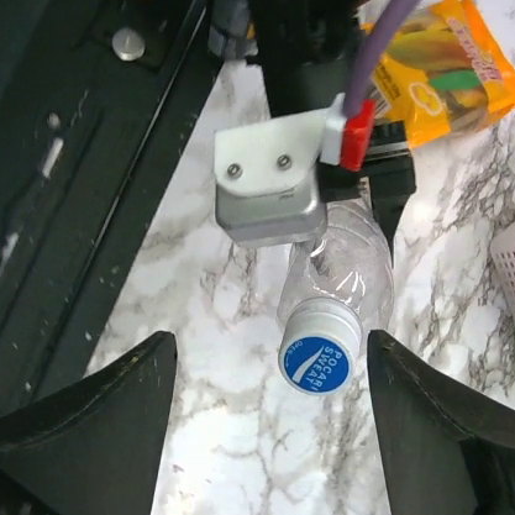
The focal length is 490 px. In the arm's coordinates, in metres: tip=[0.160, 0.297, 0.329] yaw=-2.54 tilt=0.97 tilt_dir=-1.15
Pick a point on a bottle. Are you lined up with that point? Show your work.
Bottle: at (337, 295)
Going straight down, the gripper lands at: (194, 326)
Gap right in the image ≈ 0.039 m
Gap up in the image ≈ 0.017 m
Image right, in the arm's axes = (cos(yaw), sin(yaw)) = (cos(-2.54), sin(-2.54)) = (-0.824, -0.566)
Image up, in the arm's axes = (-sin(yaw), cos(yaw)) = (0.566, -0.824)
Move = gap right × image right + gap up × image up = 0.039 × (-0.824, -0.566) + 0.017 × (0.566, -0.824) = (-0.023, -0.036) m
Goal = tip + move = (0.160, 0.297) + (-0.023, -0.036) = (0.137, 0.261) m
Length of the move = √((-0.023)² + (-0.036)²) = 0.043 m
Lined up (within 0.02 m)? 0.043 ≥ 0.02, so no
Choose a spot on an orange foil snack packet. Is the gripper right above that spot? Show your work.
Orange foil snack packet: at (443, 79)
Going straight down, the gripper lands at: (194, 326)
Gap right in the image ≈ 0.216 m
Gap up in the image ≈ 0.224 m
Image right, in the arm's axes = (cos(yaw), sin(yaw)) = (cos(-2.54), sin(-2.54)) = (-0.824, -0.566)
Image up, in the arm's axes = (-sin(yaw), cos(yaw)) = (0.566, -0.824)
Move = gap right × image right + gap up × image up = 0.216 × (-0.824, -0.566) + 0.224 × (0.566, -0.824) = (-0.051, -0.307) m
Goal = tip + move = (0.160, 0.297) + (-0.051, -0.307) = (0.109, -0.010) m
Length of the move = √((-0.051)² + (-0.307)²) = 0.311 m
Lined up (within 0.02 m)? 0.311 ≥ 0.02, so no
